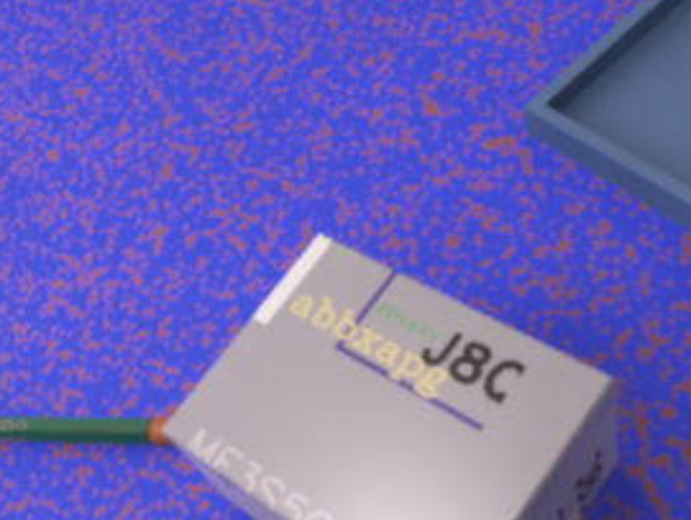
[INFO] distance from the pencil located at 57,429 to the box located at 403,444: 122 mm.
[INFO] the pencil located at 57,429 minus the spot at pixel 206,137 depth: -63 mm.
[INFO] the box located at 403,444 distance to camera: 210 mm.
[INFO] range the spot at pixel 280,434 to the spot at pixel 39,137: 201 mm.
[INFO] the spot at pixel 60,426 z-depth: 281 mm.
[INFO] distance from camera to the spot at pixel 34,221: 343 mm.
